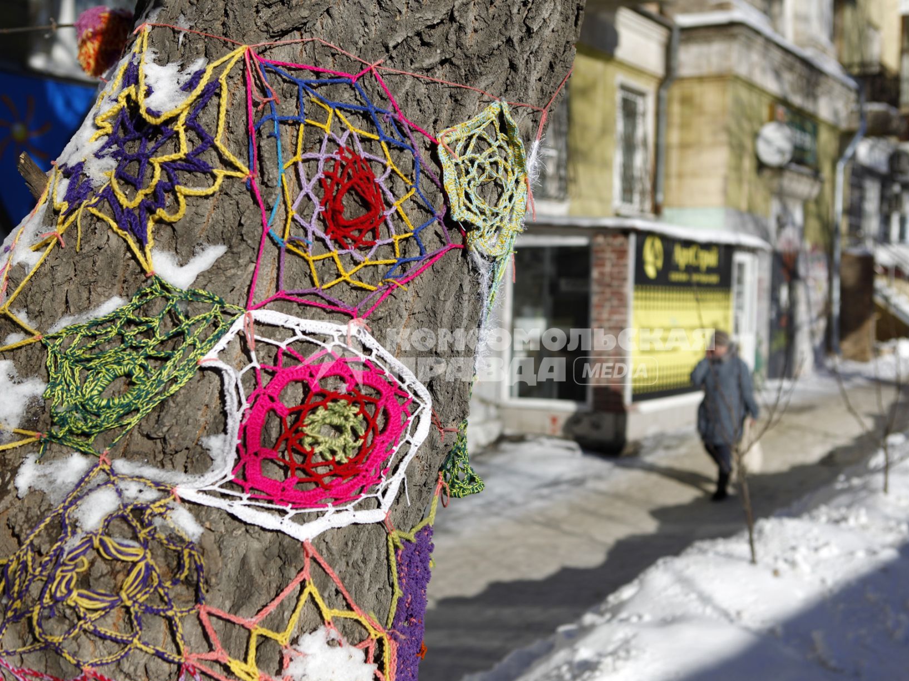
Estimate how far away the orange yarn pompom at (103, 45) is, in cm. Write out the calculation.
Edges: (98, 5), (98, 76)
True span ≈ 20.6 cm
Apparent span = 76 - 5 = 71 px
Focal length ≈ 870 px
Distance = focal length × true span / apparent span = 870 × 20.6 / 71 = 252.4 cm
